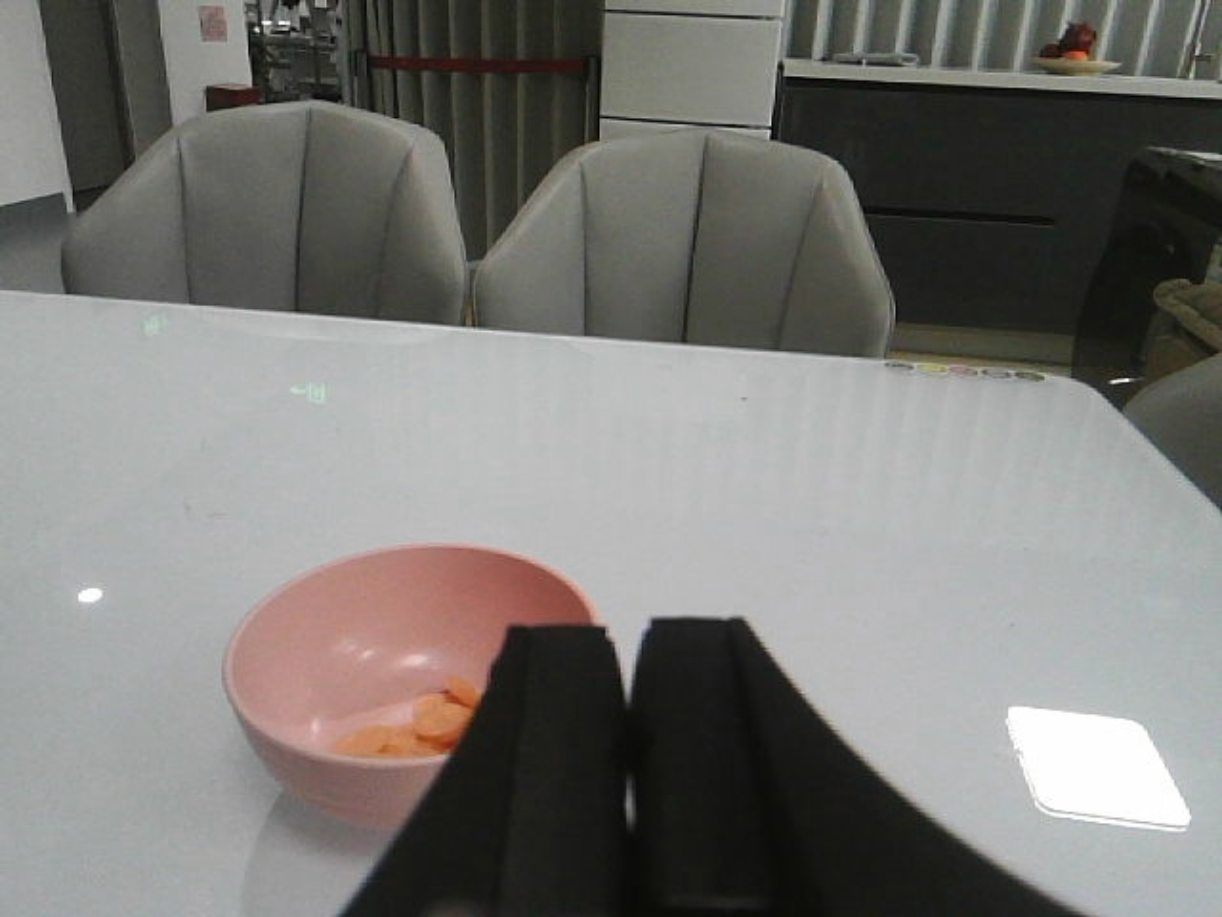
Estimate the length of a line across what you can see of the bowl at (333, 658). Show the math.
Physical size ≈ 12.8 cm
Edge pixels: (271, 774), (488, 548)
Apparent size = √((488 - 271)² + (774 - 548)²) = 313 px
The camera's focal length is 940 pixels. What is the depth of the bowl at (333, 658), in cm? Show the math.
Distance = focal length × physical size / apparent size = 940 × 12.8 / 313 = 38.4 cm
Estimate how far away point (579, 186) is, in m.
1.144
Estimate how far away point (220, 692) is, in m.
0.404
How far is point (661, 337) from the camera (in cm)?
117.3
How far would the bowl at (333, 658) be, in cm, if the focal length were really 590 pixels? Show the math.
Distance = focal length × physical size / apparent size = 590 × 12.8 / 313 = 24.1 cm
